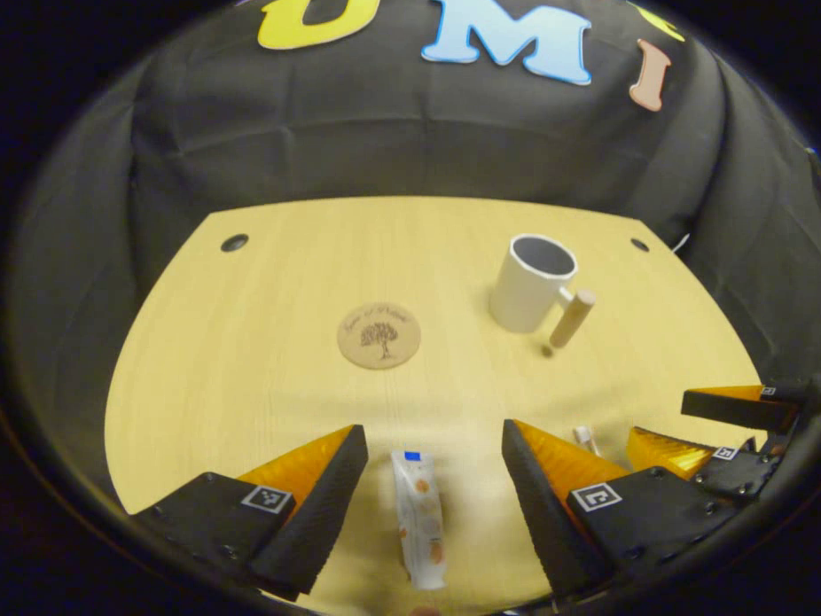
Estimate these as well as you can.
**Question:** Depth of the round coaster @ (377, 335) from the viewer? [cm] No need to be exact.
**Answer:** around 31 centimetres

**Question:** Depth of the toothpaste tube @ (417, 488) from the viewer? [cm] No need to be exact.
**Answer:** around 18 centimetres

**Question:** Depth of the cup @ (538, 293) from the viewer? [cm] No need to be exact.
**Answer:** around 27 centimetres

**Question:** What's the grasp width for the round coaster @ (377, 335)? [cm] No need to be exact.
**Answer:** around 9 centimetres

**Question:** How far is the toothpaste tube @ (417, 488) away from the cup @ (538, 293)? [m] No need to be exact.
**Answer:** around 0.23 metres

